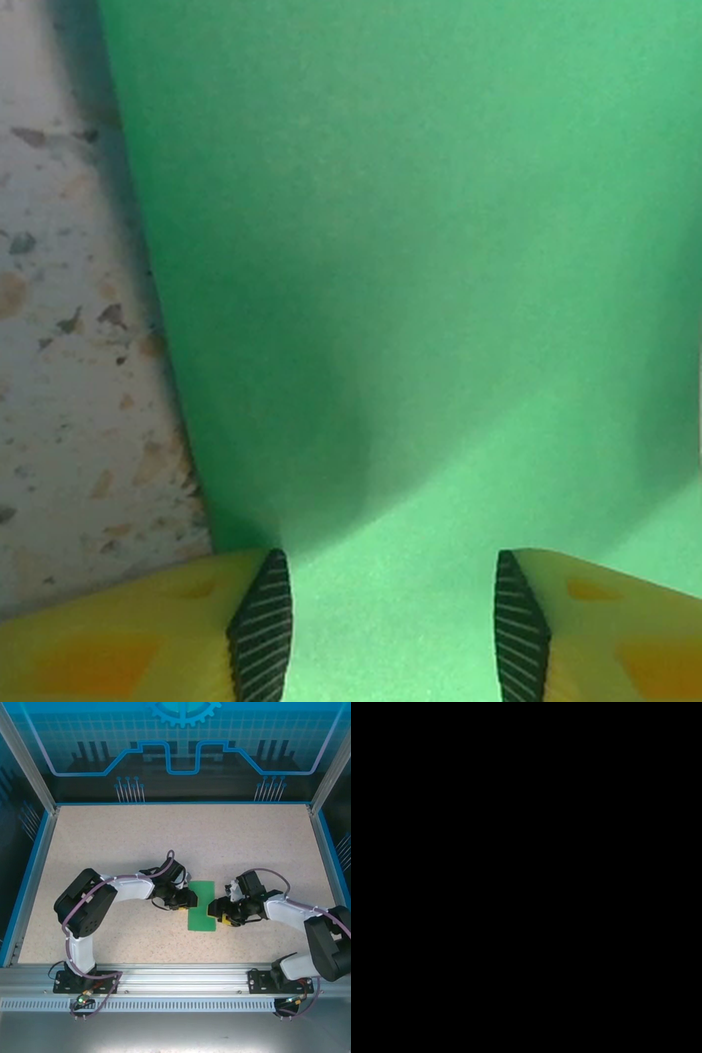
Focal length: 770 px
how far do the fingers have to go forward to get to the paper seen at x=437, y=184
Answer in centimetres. About 2.0 cm
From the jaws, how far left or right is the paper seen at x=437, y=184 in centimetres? 0.5 cm right
